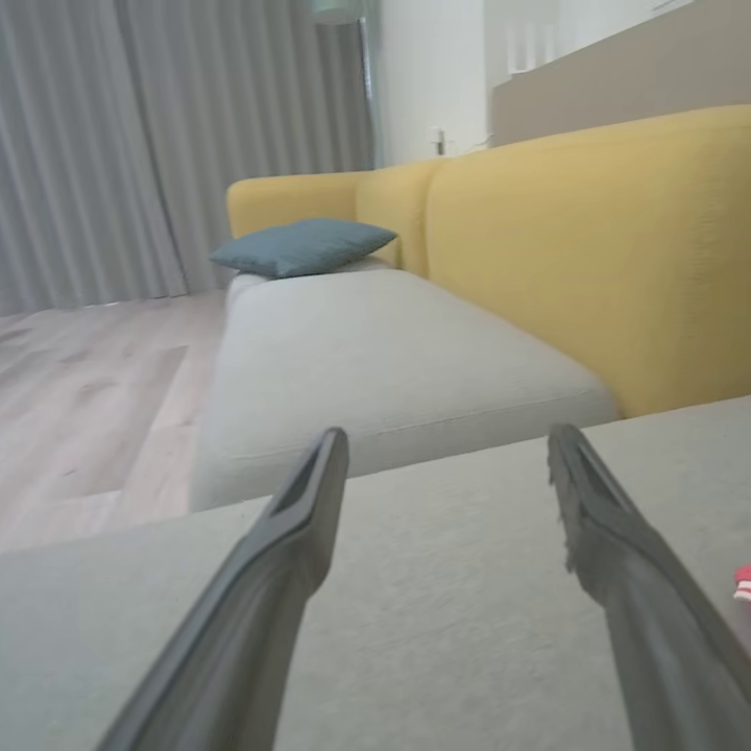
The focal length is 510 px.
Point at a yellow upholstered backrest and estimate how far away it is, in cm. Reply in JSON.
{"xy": [650, 236], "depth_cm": 64.7}
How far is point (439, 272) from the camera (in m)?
1.503
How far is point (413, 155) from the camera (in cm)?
262.5
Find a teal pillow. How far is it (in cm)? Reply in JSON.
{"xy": [303, 248], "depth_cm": 158.8}
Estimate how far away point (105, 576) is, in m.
0.338
